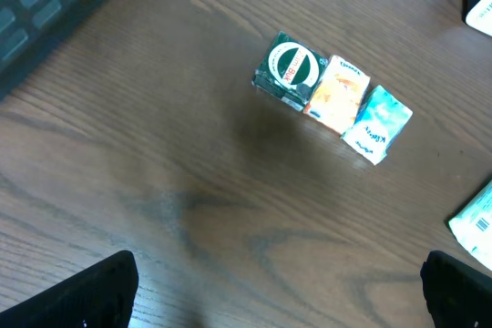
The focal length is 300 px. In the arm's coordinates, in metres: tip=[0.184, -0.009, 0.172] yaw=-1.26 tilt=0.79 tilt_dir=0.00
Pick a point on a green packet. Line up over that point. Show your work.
Green packet: pixel (290, 69)
Going straight down, the gripper lands at: (214, 257)
Gap right in the image ~ 0.063 m
Gap up in the image ~ 0.186 m
Image right, in the arm's axes = (cos(yaw), sin(yaw)) = (cos(-1.26), sin(-1.26)) = (0.306, -0.952)
Image up, in the arm's axes = (-sin(yaw), cos(yaw)) = (0.952, 0.306)
Move = gap right * image right + gap up * image up = 0.063 * (0.306, -0.952) + 0.186 * (0.952, 0.306) = (0.196, -0.003) m
New position = tip + move = (0.184, -0.009) + (0.196, -0.003) = (0.380, -0.012) m
Length of the move = sqrt(0.196**2 + (-0.003)**2) = 0.196 m
Lined up before moving (within 0.02 m)? 0.196 >= 0.02, so no
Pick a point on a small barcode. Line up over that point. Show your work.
Small barcode: pixel (482, 223)
Going straight down, the gripper lands at: (214, 257)
Gap right in the image ~ 0.309 m
Gap up in the image ~ 0.037 m
Image right, in the arm's axes = (cos(yaw), sin(yaw)) = (cos(-1.26), sin(-1.26)) = (0.306, -0.952)
Image up, in the arm's axes = (-sin(yaw), cos(yaw)) = (0.952, 0.306)
Move = gap right * image right + gap up * image up = 0.309 * (0.306, -0.952) + 0.037 * (0.952, 0.306) = (0.130, -0.283) m
New position = tip + move = (0.184, -0.009) + (0.130, -0.283) = (0.314, -0.292) m
Length of the move = sqrt(0.130**2 + (-0.283)**2) = 0.311 m
Lined up before moving (within 0.02 m)? 0.311 >= 0.02, so no
